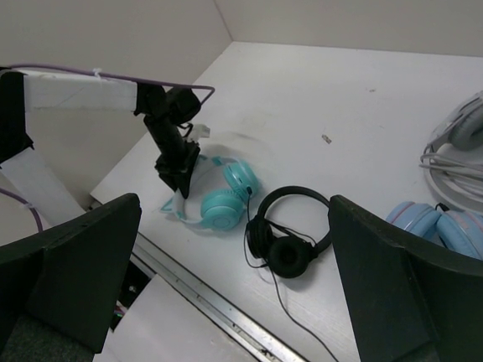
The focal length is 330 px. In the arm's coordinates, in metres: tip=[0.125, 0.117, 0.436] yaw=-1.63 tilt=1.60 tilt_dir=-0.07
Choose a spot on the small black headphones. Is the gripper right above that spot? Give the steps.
Small black headphones: at (287, 255)
Where the gripper would land: below the image
Gap right in the image ≈ -0.081 m
Gap up in the image ≈ 0.156 m
Image right, in the arm's axes = (cos(yaw), sin(yaw)) = (cos(-1.63), sin(-1.63)) = (-0.059, -0.998)
Image up, in the arm's axes = (-sin(yaw), cos(yaw)) = (0.998, -0.059)
Move = gap right × image right + gap up × image up = -0.081 × (-0.059, -0.998) + 0.156 × (0.998, -0.059) = (0.160, 0.072) m
Target = tip + move = (0.125, 0.117) + (0.160, 0.072) = (0.285, 0.189) m
Distance to move = √(0.160² + 0.072²) = 0.175 m
Lined up (within 0.02 m)? 0.175 ≥ 0.02, so no
